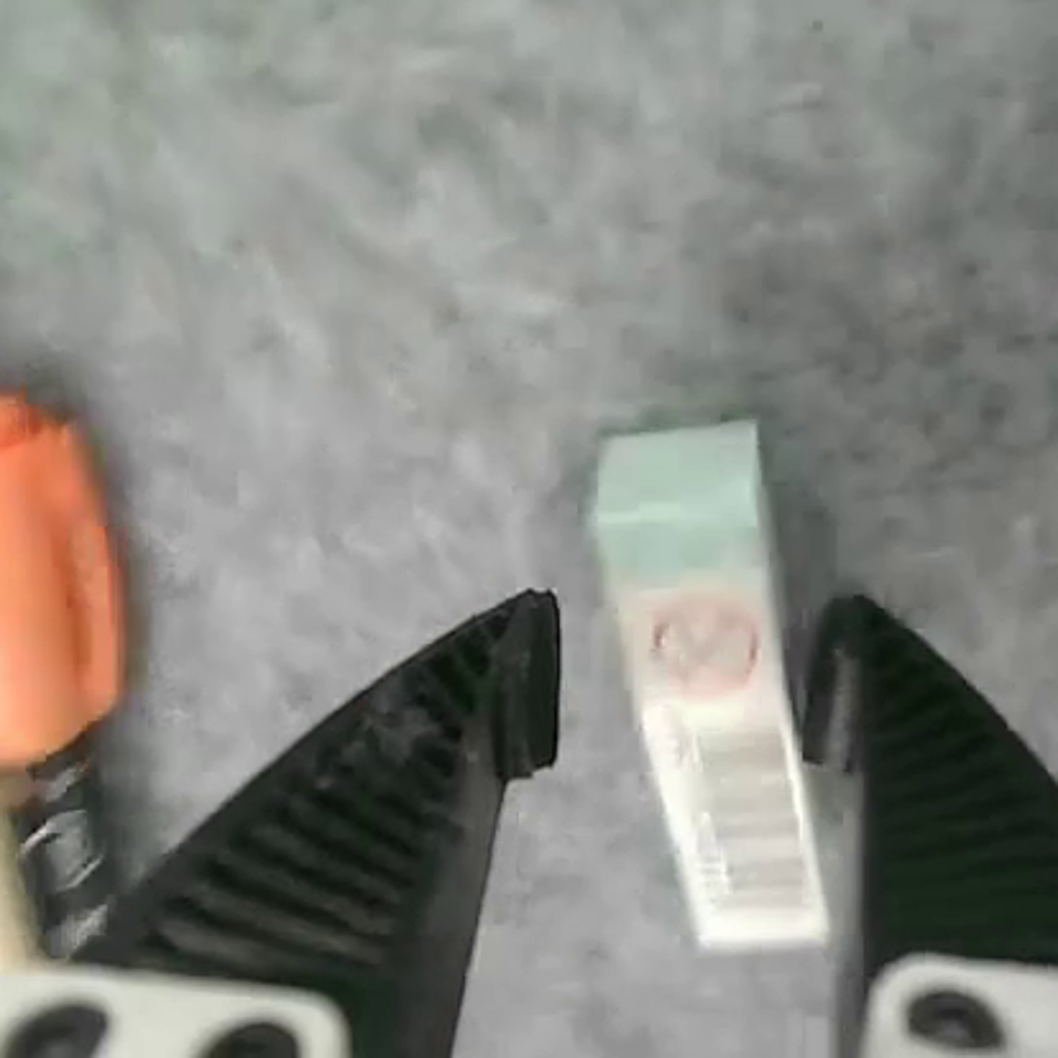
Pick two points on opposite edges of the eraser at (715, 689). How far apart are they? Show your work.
Real size ≈ 1.6 cm
Endpoints: (635, 702), (786, 679)
Size in pixels = √((786 − 635)² + (702 − 679)²) = 153 px
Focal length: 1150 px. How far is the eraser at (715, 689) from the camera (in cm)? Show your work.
Distance from the camera = focal length × real size ÷ size in pixels = 1150 × 1.6 ÷ 153 = 12.0 cm
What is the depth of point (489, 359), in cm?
12.0
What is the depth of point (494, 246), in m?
0.115
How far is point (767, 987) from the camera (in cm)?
15.9
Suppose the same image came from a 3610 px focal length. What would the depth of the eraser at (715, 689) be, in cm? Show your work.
Distance from the camera = focal length × real size ÷ size in pixels = 3610 × 1.6 ÷ 153 = 37.8 cm
